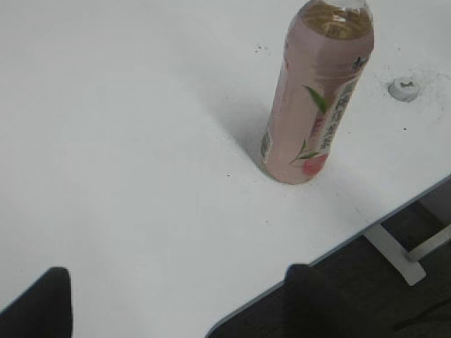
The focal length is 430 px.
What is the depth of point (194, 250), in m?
0.361
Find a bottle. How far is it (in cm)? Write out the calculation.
Position in the image: (330, 40)
Edges: (283, 60), (354, 87)
Size in the image = sqrt((354 - 283)**2 + (87 - 60)**2) = 76 px
True size ~ 5.3 cm
Distance = focal length * true size / size in the image = 430 * 5.3 / 76 = 30.0 cm
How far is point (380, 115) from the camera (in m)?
0.445
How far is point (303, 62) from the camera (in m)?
0.300
